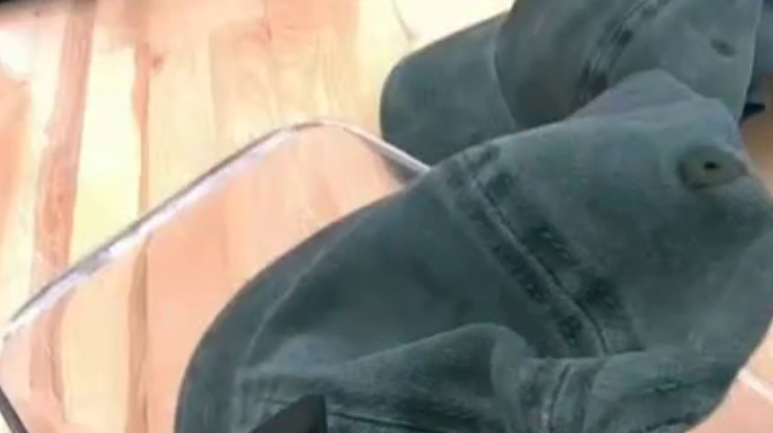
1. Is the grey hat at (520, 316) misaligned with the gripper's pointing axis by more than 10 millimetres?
Yes
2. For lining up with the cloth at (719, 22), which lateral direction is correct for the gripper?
Right
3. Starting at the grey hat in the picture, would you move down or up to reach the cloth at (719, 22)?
Up
